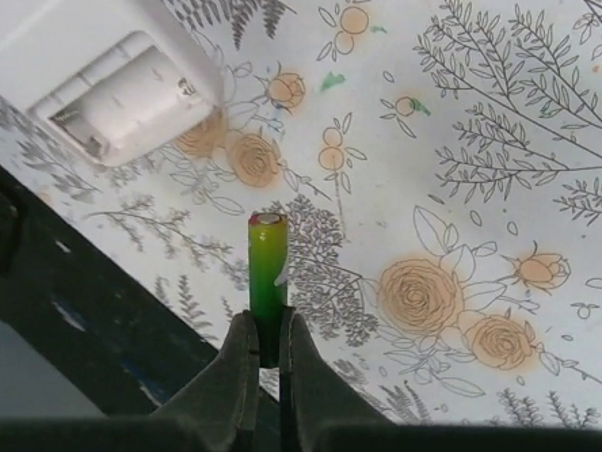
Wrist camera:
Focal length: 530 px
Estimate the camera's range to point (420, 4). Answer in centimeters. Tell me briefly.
The z-distance from the camera to point (420, 4) is 22.3 centimeters.
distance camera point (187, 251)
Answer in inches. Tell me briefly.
Relative to the camera, point (187, 251) sits at a depth of 12.1 inches.
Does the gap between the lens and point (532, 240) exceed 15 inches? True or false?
false
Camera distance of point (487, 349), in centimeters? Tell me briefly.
Point (487, 349) has a depth from the camera of 24.7 centimeters.
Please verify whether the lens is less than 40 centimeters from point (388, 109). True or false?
true
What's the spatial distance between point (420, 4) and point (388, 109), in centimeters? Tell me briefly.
The Euclidean distance from point (420, 4) to point (388, 109) measures 4.3 centimeters.
